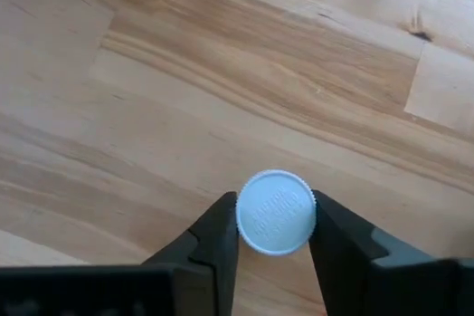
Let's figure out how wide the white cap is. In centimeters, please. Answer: 2.5
